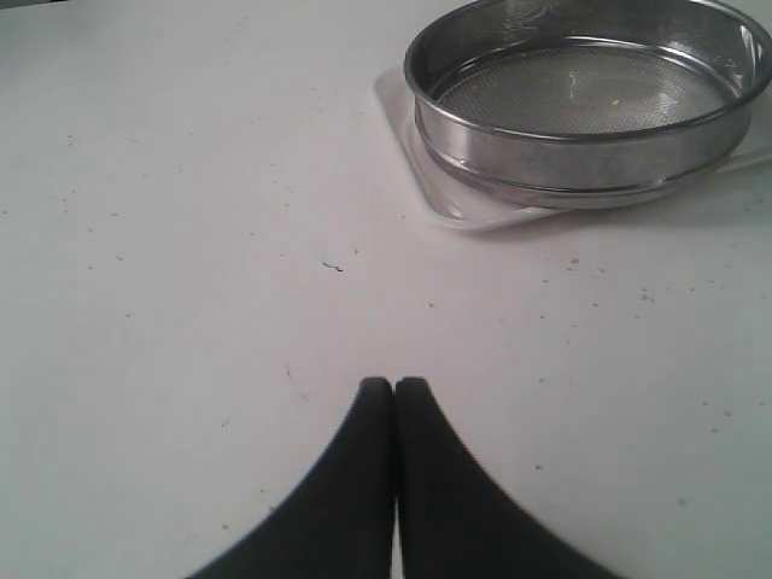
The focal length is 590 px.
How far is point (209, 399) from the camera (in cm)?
27.1
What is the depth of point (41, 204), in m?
0.398
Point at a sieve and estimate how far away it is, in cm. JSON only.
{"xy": [580, 150], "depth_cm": 28.7}
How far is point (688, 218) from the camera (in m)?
0.328
